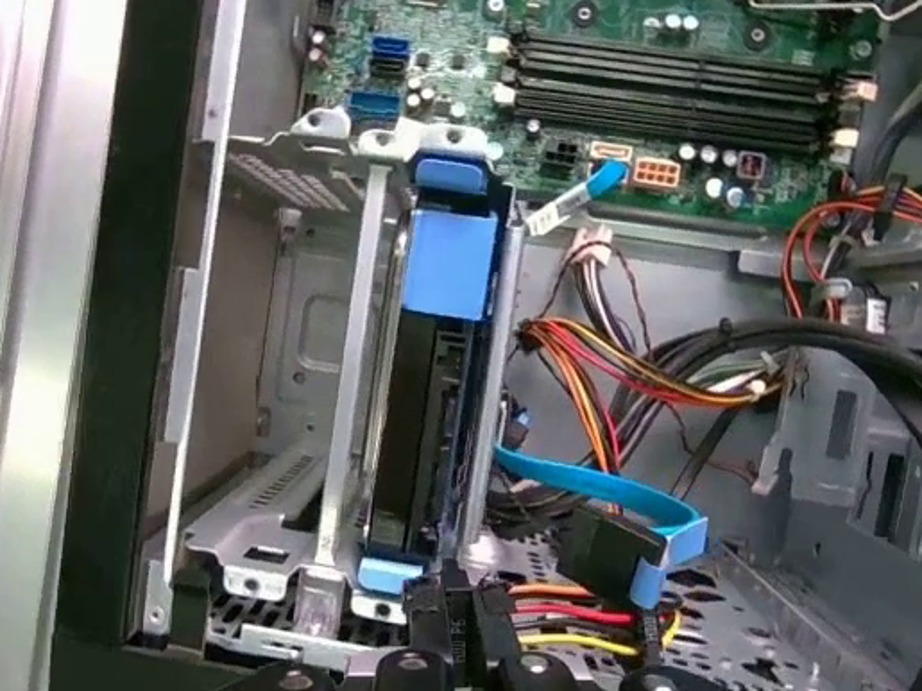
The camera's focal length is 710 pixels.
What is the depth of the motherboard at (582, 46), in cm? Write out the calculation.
Physical span ~ 23.8 cm
Endpoints: (312, 18), (867, 77)
Span in the image = sqrt((867 - 312)**2 + (77 - 18)**2) = 558 px
Depth = focal length * physical span / span in the image = 710 * 23.8 / 558 = 30.3 cm
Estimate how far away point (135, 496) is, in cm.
17.5
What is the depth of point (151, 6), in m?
0.168
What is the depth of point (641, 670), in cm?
11.2
